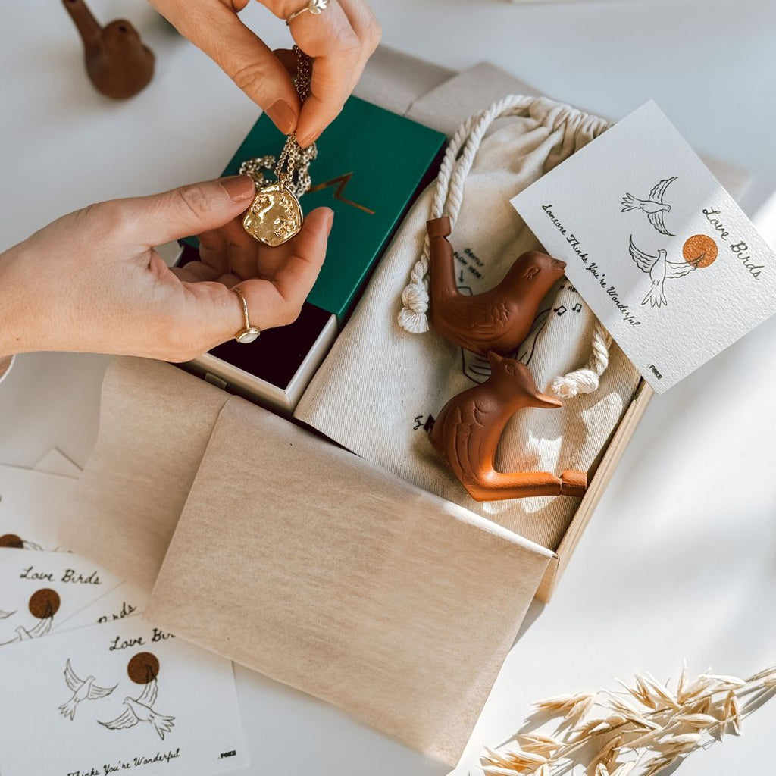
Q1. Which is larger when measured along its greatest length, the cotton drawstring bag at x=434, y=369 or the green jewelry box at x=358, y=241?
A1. cotton drawstring bag

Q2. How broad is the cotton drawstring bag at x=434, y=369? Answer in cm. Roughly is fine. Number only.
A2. 13

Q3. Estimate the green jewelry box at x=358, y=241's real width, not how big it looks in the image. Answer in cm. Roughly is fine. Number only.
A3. 8

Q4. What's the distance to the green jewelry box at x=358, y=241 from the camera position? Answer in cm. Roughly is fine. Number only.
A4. 54

